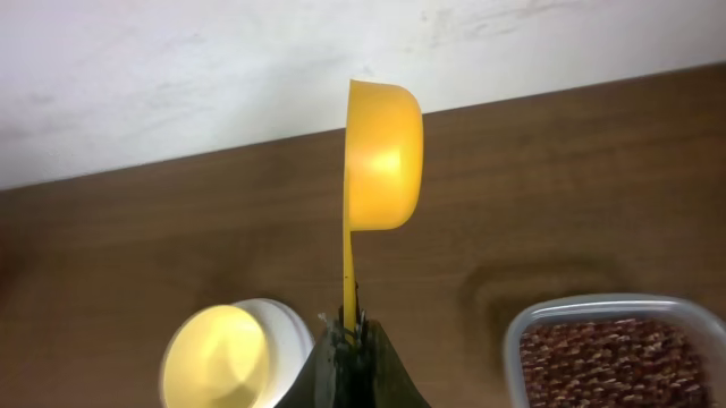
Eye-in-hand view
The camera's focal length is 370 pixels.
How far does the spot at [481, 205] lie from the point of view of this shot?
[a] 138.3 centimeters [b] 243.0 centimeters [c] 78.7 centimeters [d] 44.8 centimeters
d
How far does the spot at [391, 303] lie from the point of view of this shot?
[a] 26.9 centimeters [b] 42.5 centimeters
b
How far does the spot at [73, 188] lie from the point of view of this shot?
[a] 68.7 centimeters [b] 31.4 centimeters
a
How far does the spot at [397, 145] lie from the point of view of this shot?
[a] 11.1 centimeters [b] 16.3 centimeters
a
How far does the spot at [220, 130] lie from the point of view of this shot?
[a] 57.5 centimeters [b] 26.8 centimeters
a
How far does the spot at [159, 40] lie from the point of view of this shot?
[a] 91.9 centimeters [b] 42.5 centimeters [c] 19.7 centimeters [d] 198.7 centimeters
b
